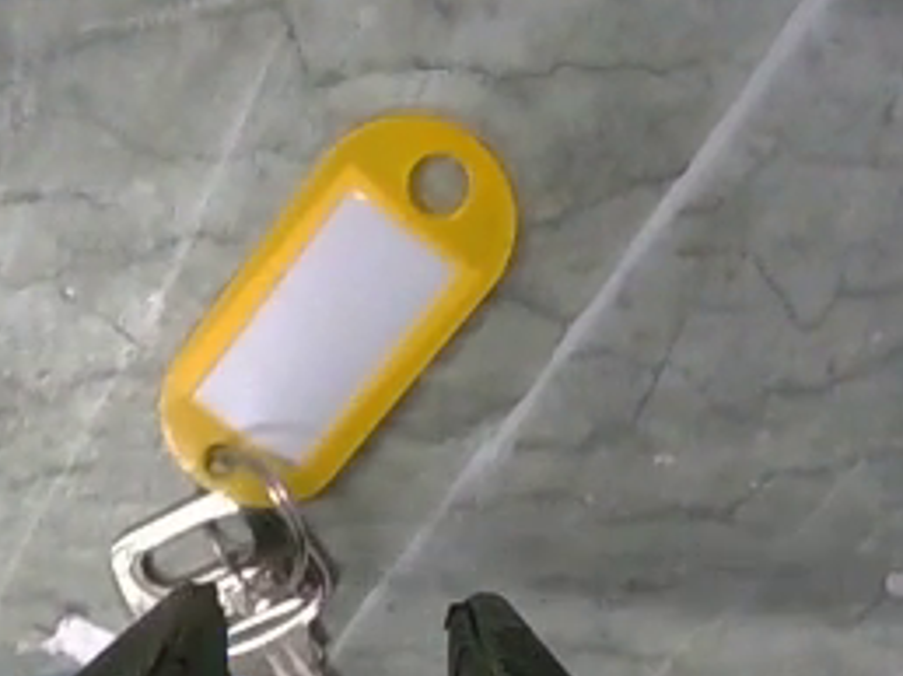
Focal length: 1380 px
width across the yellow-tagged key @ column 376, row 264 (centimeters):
2.2
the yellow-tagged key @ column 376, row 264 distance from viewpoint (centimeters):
14.5
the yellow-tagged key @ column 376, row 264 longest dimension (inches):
1.9
